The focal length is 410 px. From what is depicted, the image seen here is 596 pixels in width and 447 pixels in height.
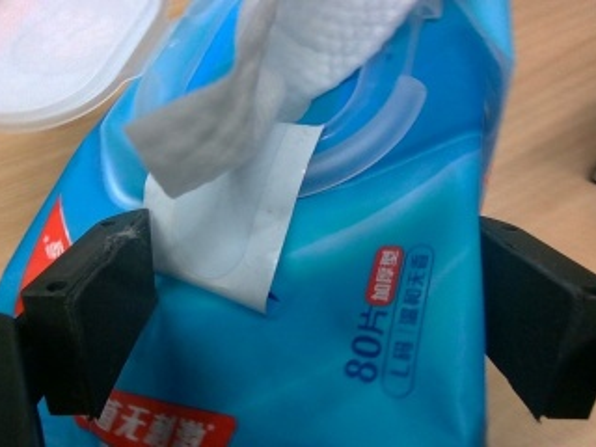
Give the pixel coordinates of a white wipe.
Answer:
(317, 47)

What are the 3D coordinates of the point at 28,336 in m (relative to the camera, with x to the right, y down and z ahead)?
(-0.044, 0.018, 0.062)

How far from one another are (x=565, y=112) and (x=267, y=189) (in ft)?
0.543

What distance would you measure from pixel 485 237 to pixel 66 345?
0.084 meters

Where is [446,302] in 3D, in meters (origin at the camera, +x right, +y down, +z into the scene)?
(0.029, 0.016, 0.082)

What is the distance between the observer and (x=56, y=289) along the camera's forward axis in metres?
0.064

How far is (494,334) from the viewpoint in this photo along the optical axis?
0.087m

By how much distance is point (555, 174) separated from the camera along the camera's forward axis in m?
0.177

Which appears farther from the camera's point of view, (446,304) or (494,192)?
(494,192)

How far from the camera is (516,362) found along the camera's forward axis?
0.080 metres

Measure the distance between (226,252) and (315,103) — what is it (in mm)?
61

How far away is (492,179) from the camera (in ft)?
0.582

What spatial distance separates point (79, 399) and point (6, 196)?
0.170m

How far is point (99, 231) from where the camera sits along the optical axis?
0.085 m

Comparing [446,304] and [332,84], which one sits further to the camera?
[332,84]

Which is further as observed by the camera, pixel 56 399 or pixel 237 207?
pixel 237 207

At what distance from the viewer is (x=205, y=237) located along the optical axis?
0.333ft

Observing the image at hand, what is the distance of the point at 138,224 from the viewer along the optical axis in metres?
0.091
